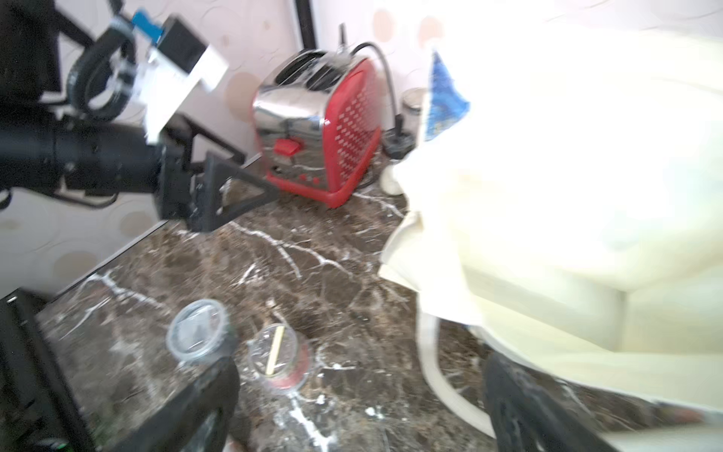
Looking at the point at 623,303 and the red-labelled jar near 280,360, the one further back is the point at 623,303.
